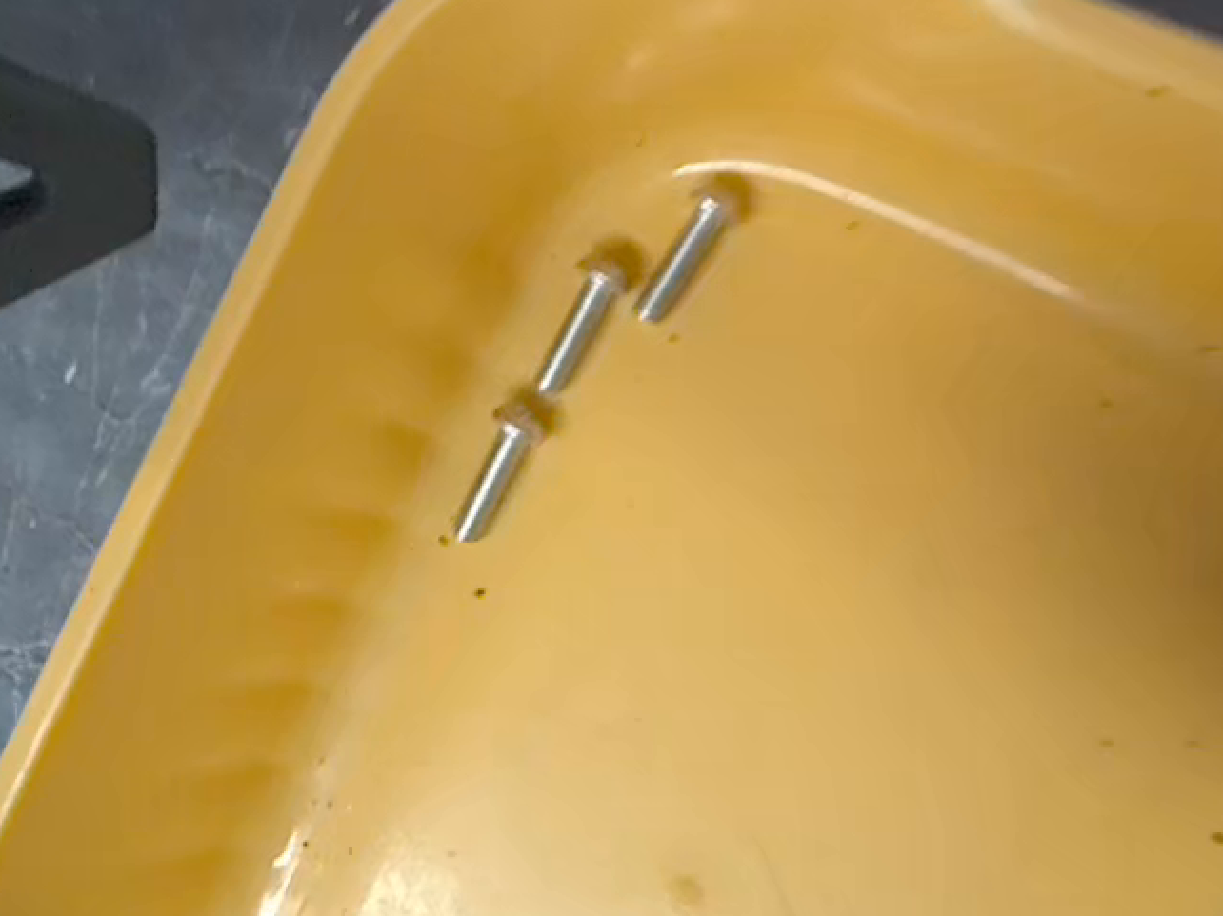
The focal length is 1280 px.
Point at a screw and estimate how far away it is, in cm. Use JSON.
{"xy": [519, 418], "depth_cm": 21.9}
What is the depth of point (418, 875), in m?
0.218
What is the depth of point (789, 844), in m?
0.196
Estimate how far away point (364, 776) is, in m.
0.225
